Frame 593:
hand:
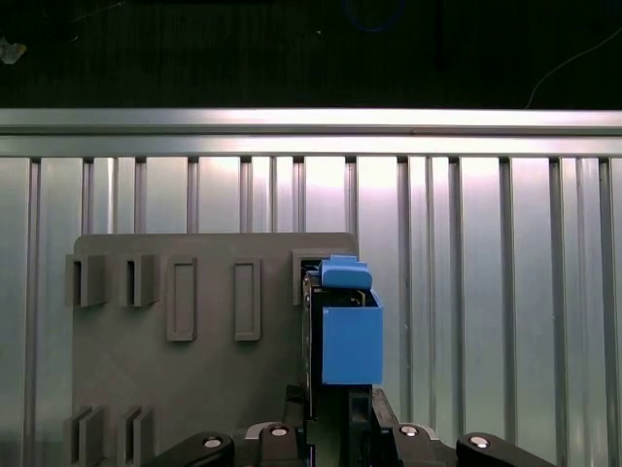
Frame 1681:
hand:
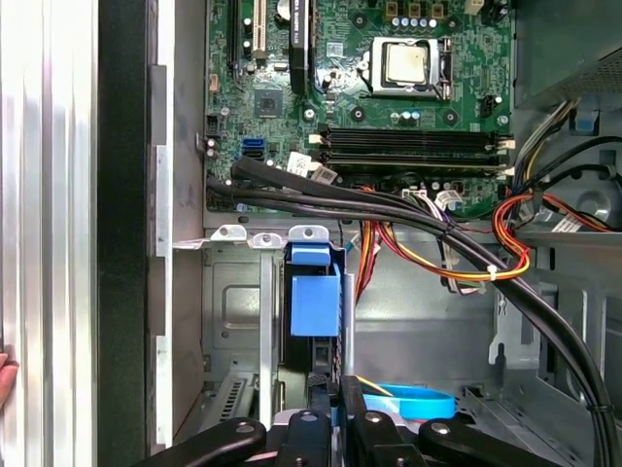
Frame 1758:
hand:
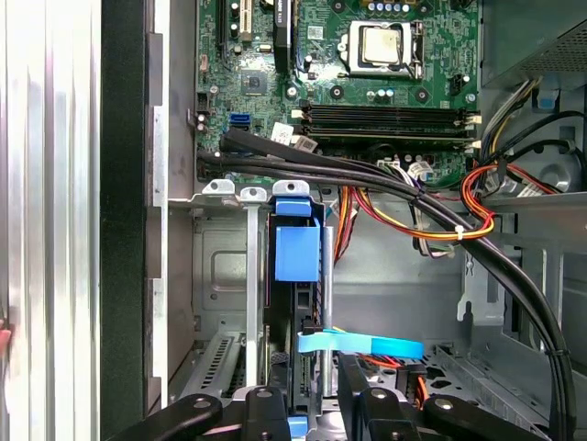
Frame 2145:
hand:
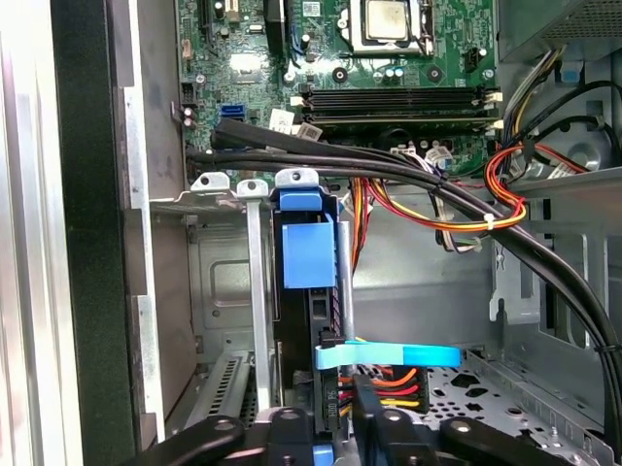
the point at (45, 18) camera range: 295 millimeters
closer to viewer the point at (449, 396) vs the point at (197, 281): The point at (449, 396)
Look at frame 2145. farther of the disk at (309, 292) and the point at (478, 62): The point at (478, 62)
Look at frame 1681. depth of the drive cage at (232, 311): 317 millimeters
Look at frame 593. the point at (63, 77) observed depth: 1090 millimeters
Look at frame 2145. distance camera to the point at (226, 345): 304 millimeters
